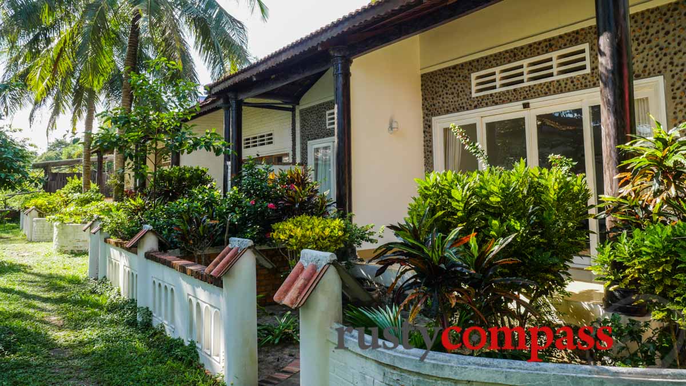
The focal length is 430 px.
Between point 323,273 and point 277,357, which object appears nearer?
point 323,273

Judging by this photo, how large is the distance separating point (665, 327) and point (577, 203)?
3.47 feet

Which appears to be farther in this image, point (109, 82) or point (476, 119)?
point (109, 82)

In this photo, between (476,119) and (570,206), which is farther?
(476,119)

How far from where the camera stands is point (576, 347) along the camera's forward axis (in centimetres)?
304

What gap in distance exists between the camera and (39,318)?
5836mm

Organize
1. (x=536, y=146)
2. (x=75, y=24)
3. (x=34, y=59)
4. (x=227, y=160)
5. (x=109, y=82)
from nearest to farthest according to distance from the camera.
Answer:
(x=536, y=146) < (x=227, y=160) < (x=75, y=24) < (x=34, y=59) < (x=109, y=82)

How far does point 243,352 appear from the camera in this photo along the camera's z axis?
3.58 metres

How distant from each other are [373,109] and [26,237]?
1506cm

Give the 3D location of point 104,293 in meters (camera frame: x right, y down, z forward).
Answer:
(-3.84, 1.61, 7.00)

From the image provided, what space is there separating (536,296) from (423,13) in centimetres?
395

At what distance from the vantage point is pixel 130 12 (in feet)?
38.9

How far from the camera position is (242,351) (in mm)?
3574

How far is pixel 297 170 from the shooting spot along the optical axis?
6.29 meters

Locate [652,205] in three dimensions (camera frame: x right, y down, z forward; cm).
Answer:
(223, 9, 313)

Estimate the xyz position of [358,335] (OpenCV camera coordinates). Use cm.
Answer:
(10, 90, 272)

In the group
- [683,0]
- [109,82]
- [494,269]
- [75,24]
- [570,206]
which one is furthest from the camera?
[109,82]

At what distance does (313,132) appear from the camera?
929cm

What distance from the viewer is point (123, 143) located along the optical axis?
7.10 m

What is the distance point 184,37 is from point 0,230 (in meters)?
12.7

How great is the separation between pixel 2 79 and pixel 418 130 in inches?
739

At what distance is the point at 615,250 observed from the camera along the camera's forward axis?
2.87m

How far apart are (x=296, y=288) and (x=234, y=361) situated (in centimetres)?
113
